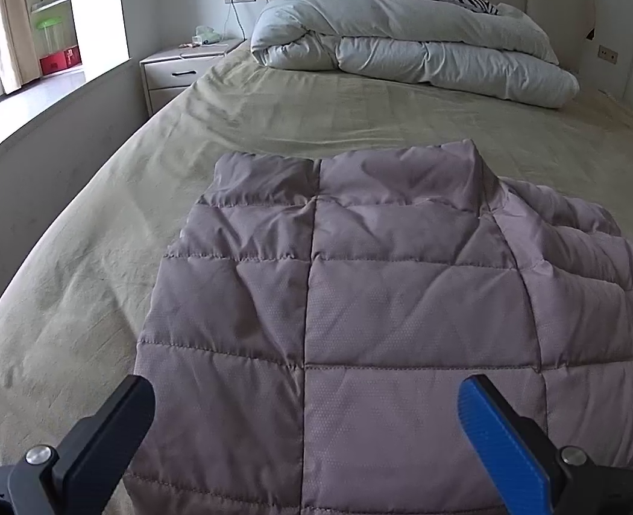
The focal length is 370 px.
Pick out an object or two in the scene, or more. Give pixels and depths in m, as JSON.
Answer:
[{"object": "jacket", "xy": [399, 308], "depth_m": 0.217}, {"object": "nightstand", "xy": [182, 68], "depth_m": 1.532}, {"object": "bed", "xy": [75, 273], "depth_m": 0.360}]

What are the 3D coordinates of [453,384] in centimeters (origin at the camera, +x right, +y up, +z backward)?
(7.6, -7.0, -18.7)

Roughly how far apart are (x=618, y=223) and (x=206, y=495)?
2.327ft

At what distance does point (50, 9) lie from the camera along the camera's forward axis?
1292 mm

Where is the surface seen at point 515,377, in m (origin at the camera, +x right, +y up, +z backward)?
(0.116, -0.068, -0.184)

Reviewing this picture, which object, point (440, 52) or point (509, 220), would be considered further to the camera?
point (440, 52)

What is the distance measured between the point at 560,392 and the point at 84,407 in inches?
13.47

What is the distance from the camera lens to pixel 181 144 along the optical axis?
0.592 metres

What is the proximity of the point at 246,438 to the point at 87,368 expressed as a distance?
0.604ft

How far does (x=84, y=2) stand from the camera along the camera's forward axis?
1258 millimetres

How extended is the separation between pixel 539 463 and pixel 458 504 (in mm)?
124

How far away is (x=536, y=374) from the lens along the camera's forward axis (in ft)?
0.601

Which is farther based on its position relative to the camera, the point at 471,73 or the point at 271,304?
the point at 471,73

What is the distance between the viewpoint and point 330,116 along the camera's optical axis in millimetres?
713

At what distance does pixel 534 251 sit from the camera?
9.10 inches

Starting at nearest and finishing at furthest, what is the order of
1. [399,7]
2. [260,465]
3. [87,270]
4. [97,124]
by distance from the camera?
[260,465]
[87,270]
[399,7]
[97,124]

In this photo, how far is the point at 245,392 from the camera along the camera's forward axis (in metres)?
0.191

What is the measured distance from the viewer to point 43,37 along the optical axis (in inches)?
54.65
